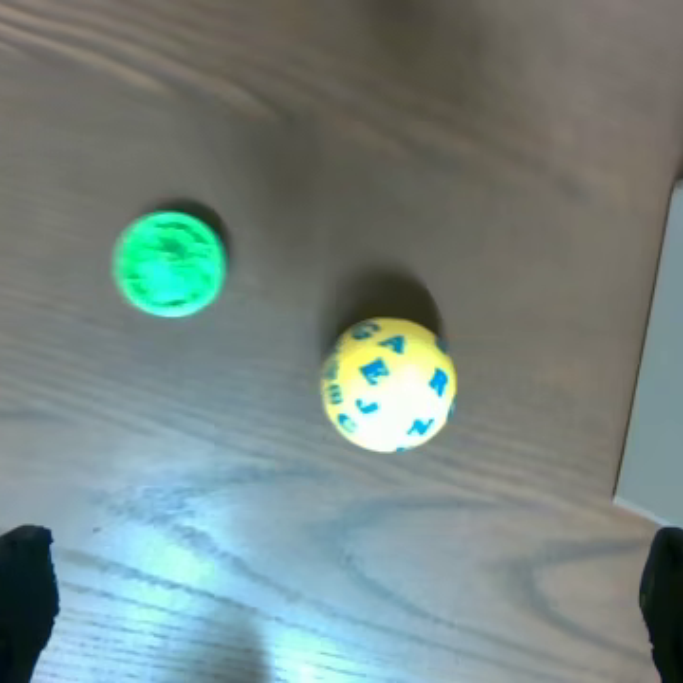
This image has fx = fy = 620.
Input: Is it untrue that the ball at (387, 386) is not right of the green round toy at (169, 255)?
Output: yes
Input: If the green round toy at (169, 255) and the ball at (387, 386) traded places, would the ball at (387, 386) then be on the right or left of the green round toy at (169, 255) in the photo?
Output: left
